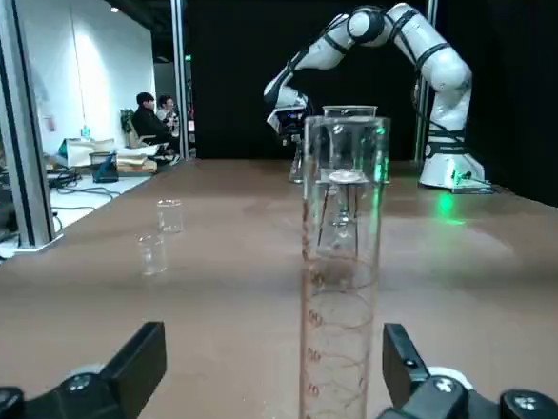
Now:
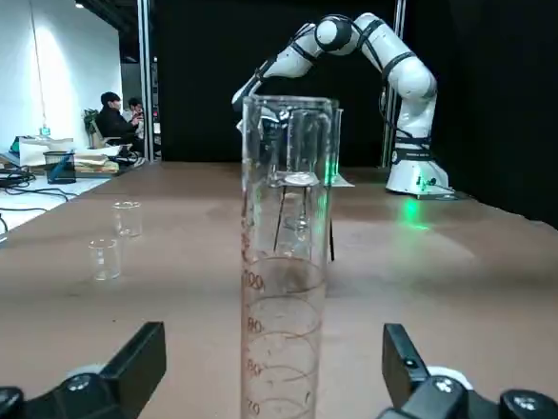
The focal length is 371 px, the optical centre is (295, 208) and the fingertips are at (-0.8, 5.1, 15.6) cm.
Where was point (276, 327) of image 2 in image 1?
[333, 320]
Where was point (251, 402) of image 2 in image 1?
[311, 385]
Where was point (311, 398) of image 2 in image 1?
[364, 383]
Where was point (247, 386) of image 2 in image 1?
[306, 371]
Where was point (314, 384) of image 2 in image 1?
[366, 371]
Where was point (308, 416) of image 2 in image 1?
[360, 399]
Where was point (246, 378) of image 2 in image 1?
[306, 364]
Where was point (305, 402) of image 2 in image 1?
[358, 387]
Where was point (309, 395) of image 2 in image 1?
[362, 381]
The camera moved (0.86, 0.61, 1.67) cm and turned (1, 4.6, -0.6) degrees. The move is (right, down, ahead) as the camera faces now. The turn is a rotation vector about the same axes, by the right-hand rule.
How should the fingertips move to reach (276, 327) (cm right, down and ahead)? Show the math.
In image 1: (333, 320)
Lens distortion: small
Corrected for the turn = (333, 320) rotated by (-1, -4.6, 0.6) degrees = (302, 327)
Disparity in x = 302 − 276 = 26 px
Pixels from centre = 302 − 295 = 7 px
Depth = (focal length × move right − pixels from centre × move ahead) ÷ disparity = (371 × 0.86 − 7 × 1.67) ÷ 26 = (319.06 − 11.69) ÷ 26 = 307.37 ÷ 26 = 11.8 cm
Right of the camera = (x − centre x) × depth ÷ focal length = (276 − 295) × 11.8 ÷ 371 = -0.6 cm
Down from the camera = (y − centre y) × depth ÷ focal length = (327 − 208) × 11.8 ÷ 371 = 3.8 cm
From the fingertips = (right, down, depth) − fingertips = (-0.6, 3.8, 11.8) − (-0.8, 5.1, 15.6) = (0.2, -1.3, -3.8) cm
Between the fingers? maybe
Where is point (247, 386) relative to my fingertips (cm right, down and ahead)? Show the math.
In image 1: (306, 371)
Lens distortion: small
Corrected for the turn = (306, 371) rotated by (-1, -4.6, 0.6) degrees = (274, 379)
Disparity in x = 274 − 247 = 27 px
Pixels from centre = 274 − 295 = -21 px
Depth = (focal length × move right − pixels from centre × move ahead) ÷ disparity = (371 × 0.86 − (-21) × 1.67) ÷ 27 = (319.06 − (-35.07)) ÷ 27 = 354.13 ÷ 27 = 13.1 cm
Right of the camera = (x − centre x) × depth ÷ focal length = (247 − 295) × 13.1 ÷ 371 = -1.7 cm
Down from the camera = (y − centre y) × depth ÷ focal length = (386 − 208) × 13.1 ÷ 371 = 6.3 cm
From the fingertips = (right, down, depth) − fingertips = (-1.7, 6.3, 13.1) − (-0.8, 5.1, 15.6) = (-0.9, 1.2, -2.5) cm
Between the fingers? maybe
